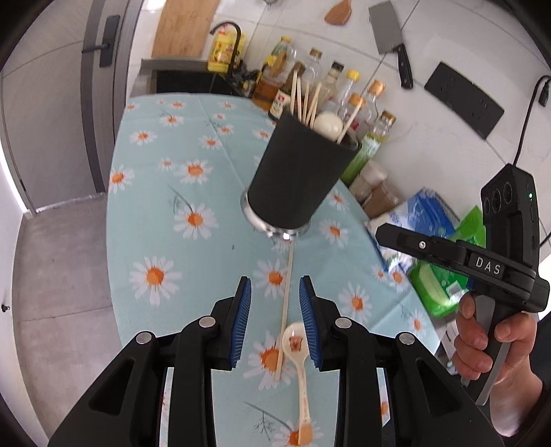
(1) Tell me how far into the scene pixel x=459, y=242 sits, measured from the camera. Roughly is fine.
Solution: 0.11 m
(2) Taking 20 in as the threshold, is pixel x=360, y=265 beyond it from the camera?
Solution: no
